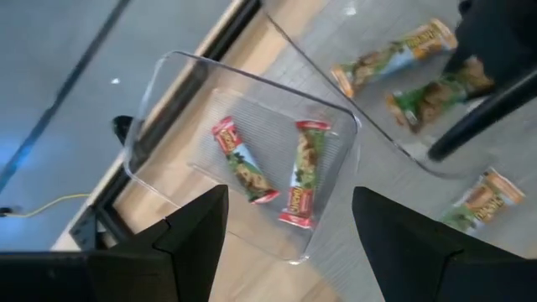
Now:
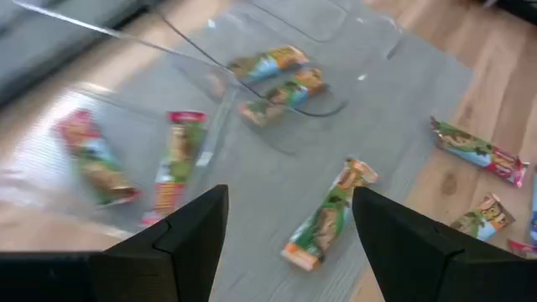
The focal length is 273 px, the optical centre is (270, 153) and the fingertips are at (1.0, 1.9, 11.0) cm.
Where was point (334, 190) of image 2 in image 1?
[459, 208]
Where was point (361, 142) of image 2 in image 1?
[521, 153]
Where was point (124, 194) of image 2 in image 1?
[265, 194]
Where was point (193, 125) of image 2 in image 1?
[318, 134]
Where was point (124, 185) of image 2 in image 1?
[264, 187]
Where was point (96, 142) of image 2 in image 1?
[239, 147]
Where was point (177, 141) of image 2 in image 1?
[303, 151]
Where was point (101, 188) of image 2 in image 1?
[249, 187]
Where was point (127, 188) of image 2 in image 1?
[267, 189]
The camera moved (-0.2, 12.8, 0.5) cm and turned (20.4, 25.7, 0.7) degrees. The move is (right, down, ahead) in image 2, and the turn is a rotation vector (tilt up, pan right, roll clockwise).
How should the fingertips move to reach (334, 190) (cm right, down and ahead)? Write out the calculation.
Match in image 1: (459, 208)
Lens distortion: small
With the camera's turn undone = (459, 208) rotated by (-20.4, -25.7, -0.7) degrees = (326, 300)
Shift in y = 300 - 190 = 110 px
Pixels from centre = 300 - 153 = 147 px
Depth = (focal length · move down - pixels from centre · move ahead) / shift = (273 · 12.8 - 147 · 0.5) / 110 = (3494.4 - 73.5) / 110 = 3420.9 / 110 = 31.1 cm
Right of the camera = (x - centre x) · depth / focal length = (334 - 270) · 31.1 / 273 = 7.3 cm
Down from the camera = (y - centre y) · depth / focal length = (190 - 153) · 31.1 / 273 = 4.2 cm
Offset = (right, down, depth) - fingertips = (7.3, 4.2, 31.1) - (1.0, 1.9, 11.0) = (6.3, 2.3, 20.1) cm
Would the fingertips close on that exact spot? no
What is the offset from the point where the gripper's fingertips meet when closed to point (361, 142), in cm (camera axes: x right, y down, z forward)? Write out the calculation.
Match in image 1: (521, 153)
Lens distortion: small
With the camera's turn undone = (521, 153) rotated by (-20.4, -25.7, -0.7) degrees = (360, 242)
Shift in y = 242 - 142 = 100 px
Pixels from centre = 242 - 153 = 89 px
Depth = (focal length · move down - pixels from centre · move ahead) / shift = (273 · 12.8 - 89 · 0.5) / 100 = (3494.4 - 44.5) / 100 = 3449.9 / 100 = 34.5 cm
Right of the camera = (x - centre x) · depth / focal length = (361 - 270) · 34.5 / 273 = 11.5 cm
Down from the camera = (y - centre y) · depth / focal length = (142 - 153) · 34.5 / 273 = -1.4 cm
Offset = (right, down, depth) - fingertips = (11.5, -1.4, 34.5) - (1.0, 1.9, 11.0) = (10.5, -3.3, 23.5) cm
Would the fingertips close on that exact spot? no
